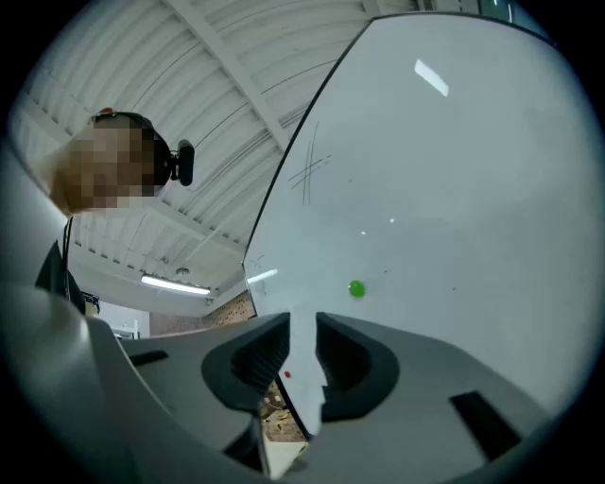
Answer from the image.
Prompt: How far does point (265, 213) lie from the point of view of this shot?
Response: 55.2 centimeters

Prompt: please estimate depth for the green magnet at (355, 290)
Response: 24.3 centimeters

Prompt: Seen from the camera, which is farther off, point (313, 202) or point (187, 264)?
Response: point (187, 264)

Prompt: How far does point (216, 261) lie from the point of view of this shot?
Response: 254.1 centimeters

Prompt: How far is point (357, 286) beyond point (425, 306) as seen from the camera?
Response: 8.8 centimeters

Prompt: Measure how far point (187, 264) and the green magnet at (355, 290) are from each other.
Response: 302.4 centimeters

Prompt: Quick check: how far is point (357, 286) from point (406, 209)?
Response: 15.2 centimeters

